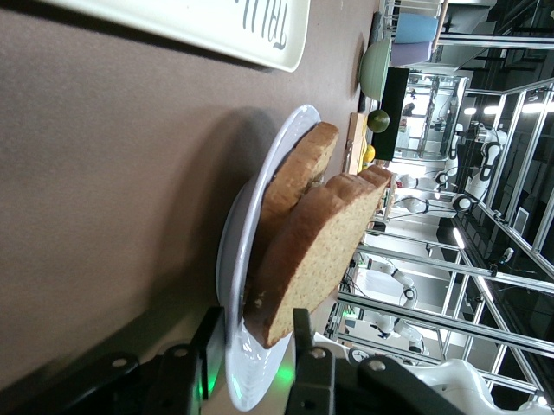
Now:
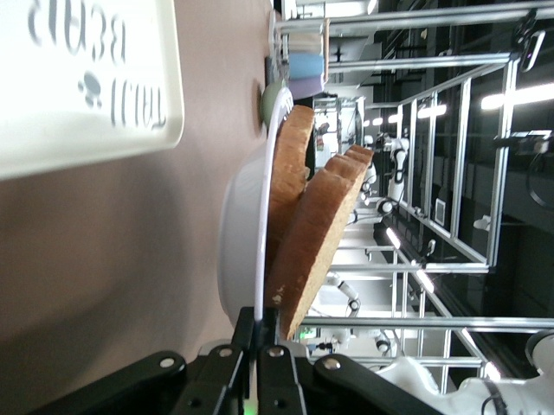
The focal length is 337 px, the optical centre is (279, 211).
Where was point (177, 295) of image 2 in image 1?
hidden
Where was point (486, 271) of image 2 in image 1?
out of view
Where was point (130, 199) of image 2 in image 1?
[243, 116]
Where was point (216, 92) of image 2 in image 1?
[329, 34]
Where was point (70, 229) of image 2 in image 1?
[191, 126]
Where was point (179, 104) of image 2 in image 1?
[302, 28]
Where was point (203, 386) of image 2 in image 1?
on the gripper
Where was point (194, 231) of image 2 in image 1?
hidden
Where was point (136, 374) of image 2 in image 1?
on the gripper
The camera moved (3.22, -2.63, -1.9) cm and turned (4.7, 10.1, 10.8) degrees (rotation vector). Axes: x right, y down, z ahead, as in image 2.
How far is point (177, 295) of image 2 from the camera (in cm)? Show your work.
In image 1: hidden, so can't triangulate
Depth by eye: about 30.1 cm
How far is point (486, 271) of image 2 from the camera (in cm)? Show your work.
In image 1: out of view, so can't triangulate
Depth by eye: about 191.7 cm
